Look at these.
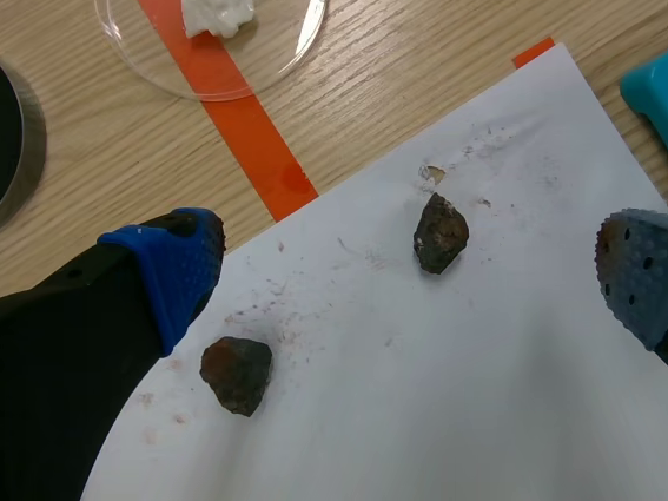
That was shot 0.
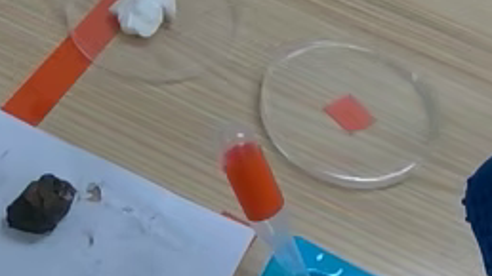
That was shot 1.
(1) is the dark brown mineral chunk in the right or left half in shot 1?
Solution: Left
